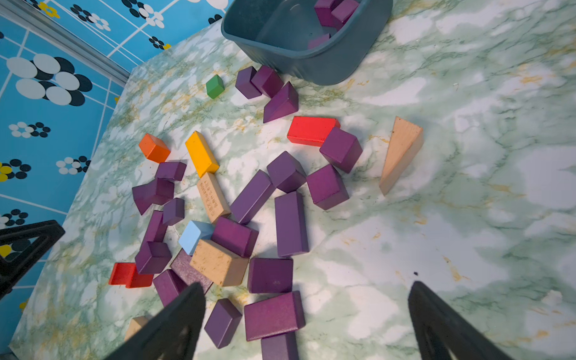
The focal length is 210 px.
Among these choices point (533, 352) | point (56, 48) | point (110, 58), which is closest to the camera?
point (533, 352)

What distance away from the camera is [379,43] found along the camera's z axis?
25.3cm

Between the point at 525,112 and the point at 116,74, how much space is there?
3.086 feet

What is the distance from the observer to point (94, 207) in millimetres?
481

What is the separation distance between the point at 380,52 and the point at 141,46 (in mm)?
676

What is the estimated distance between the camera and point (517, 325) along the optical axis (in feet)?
0.430

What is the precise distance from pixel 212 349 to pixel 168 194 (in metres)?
0.218

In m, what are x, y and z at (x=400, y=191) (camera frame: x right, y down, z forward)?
(0.105, 0.010, 0.190)

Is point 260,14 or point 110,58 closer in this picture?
point 260,14

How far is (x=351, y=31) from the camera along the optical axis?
8.18 inches

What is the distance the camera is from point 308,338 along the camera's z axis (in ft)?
0.626

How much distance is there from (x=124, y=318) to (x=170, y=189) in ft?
0.579

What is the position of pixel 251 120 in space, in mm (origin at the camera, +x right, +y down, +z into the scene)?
(-53, -85, 323)

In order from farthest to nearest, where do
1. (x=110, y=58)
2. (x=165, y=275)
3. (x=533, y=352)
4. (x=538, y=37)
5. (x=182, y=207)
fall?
(x=110, y=58) > (x=182, y=207) > (x=165, y=275) > (x=538, y=37) > (x=533, y=352)

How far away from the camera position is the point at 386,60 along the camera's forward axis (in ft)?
0.790

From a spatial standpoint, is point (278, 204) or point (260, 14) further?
point (260, 14)

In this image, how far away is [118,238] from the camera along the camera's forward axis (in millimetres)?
394

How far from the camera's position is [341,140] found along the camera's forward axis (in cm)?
20.5

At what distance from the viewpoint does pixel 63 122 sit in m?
0.601

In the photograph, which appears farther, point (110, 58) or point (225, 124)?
point (110, 58)

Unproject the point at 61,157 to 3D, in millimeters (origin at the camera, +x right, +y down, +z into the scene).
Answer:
(-591, -56, 592)

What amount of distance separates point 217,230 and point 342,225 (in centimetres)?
15.2

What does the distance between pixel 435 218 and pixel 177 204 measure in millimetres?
329
